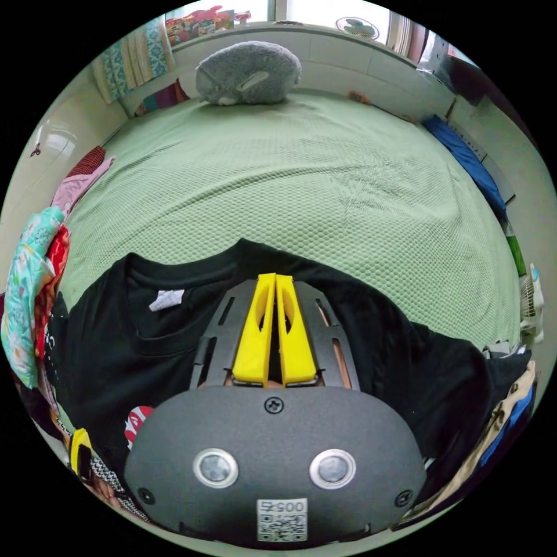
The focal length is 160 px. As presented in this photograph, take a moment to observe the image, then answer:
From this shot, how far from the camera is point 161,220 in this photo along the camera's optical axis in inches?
8.23

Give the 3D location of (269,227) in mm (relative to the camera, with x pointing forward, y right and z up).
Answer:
(203, -14, 70)

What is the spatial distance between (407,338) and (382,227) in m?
0.16

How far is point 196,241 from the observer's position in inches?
7.76

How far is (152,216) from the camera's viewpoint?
213 millimetres

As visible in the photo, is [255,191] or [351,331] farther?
[255,191]

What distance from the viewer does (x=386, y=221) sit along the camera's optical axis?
0.21 m

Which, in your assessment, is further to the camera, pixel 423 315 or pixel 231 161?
pixel 231 161

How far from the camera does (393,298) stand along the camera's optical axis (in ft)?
0.57

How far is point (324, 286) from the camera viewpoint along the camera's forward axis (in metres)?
0.17

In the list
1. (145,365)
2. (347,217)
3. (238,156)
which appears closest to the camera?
(145,365)

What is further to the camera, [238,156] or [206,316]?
[238,156]

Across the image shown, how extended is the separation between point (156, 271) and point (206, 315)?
0.315 ft

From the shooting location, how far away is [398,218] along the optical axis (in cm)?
21.4

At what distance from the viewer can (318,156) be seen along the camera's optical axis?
10.50 inches

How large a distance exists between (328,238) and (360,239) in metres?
0.05

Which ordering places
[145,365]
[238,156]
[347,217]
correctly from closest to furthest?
1. [145,365]
2. [347,217]
3. [238,156]

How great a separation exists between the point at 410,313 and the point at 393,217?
15.2 cm

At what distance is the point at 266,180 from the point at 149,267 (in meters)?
0.22

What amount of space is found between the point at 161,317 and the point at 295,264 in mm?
167

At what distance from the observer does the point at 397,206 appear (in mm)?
225

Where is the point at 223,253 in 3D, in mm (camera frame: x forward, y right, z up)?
(185, -67, 33)

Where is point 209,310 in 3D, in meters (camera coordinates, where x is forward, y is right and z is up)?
(0.162, -0.076, -0.032)
